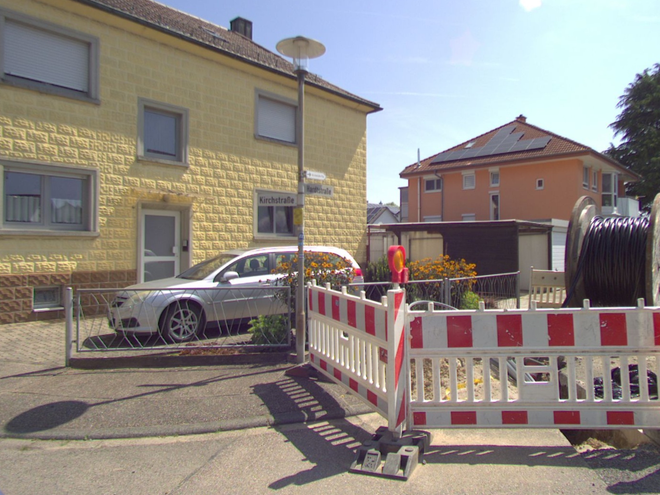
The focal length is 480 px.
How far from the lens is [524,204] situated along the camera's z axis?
2893cm

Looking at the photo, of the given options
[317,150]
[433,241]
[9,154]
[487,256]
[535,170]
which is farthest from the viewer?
[535,170]

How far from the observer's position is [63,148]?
34.1 feet

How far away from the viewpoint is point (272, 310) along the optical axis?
8.53 m

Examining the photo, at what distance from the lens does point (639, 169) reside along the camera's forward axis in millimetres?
40262

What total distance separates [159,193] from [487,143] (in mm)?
27405

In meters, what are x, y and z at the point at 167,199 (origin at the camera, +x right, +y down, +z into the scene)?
(-3.98, -1.15, 12.02)

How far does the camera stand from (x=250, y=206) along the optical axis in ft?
45.4

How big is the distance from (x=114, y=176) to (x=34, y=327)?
3.56 metres

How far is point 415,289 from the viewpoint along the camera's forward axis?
25.0 ft

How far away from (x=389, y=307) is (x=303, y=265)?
1640mm

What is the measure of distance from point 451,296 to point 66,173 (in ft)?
27.5

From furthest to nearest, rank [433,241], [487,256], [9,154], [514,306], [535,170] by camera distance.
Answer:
[535,170]
[433,241]
[487,256]
[514,306]
[9,154]

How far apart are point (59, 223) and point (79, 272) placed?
43.5 inches

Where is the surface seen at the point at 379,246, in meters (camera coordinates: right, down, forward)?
(2.90, -0.05, 27.33)

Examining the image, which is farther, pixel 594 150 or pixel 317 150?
pixel 594 150

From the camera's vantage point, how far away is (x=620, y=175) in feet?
105

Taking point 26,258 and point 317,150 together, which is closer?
point 26,258

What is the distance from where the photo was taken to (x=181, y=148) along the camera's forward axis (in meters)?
12.3

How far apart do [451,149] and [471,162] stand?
14.3ft

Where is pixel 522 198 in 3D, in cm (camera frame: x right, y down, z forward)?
(1189, -296, 2905)

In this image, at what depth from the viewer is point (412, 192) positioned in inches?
1371
